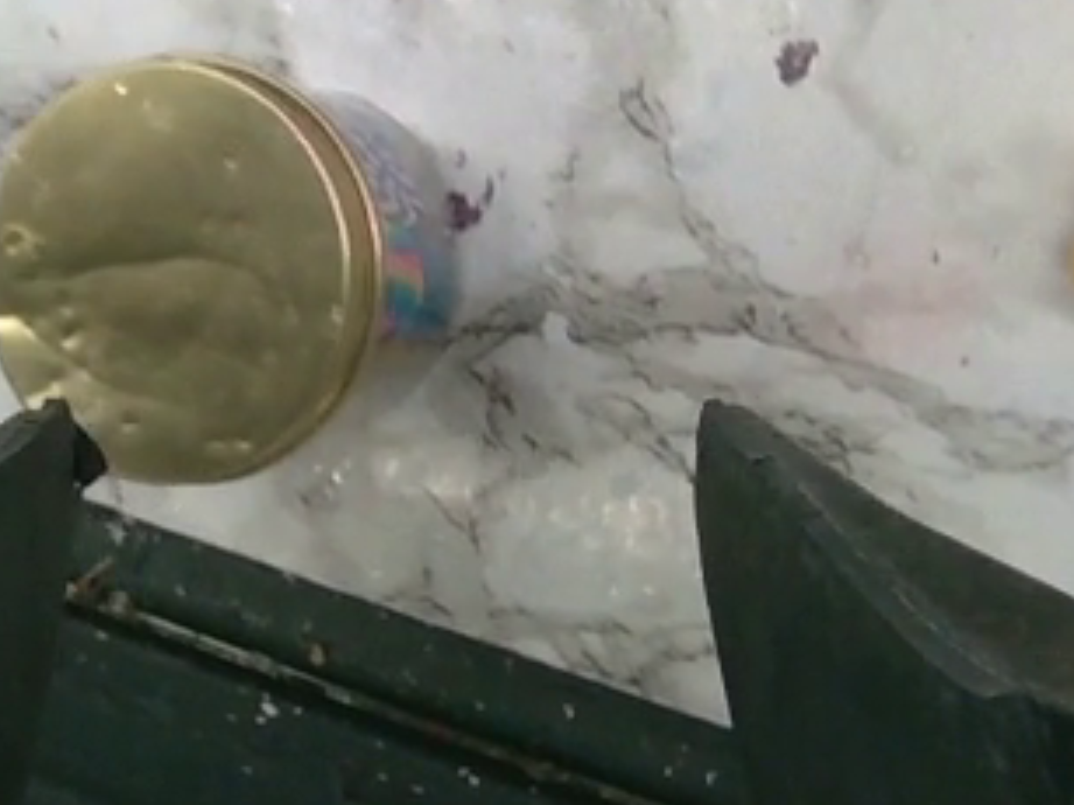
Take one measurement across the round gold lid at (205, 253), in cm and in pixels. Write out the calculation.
Real span ~ 8.2 cm
Edges: (61, 97), (342, 400)
Apparent span = sqrt((342 - 61)**2 + (400 - 97)**2) = 413 px
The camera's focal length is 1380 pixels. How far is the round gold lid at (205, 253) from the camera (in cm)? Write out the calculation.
Depth = focal length * real span / apparent span = 1380 * 8.2 / 413 = 27.4 cm
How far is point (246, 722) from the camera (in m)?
0.334
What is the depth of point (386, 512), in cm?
31.8
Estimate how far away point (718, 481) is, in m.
0.139
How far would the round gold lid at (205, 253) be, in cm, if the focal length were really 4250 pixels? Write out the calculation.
Depth = focal length * real span / apparent span = 4250 * 8.2 / 413 = 84.4 cm
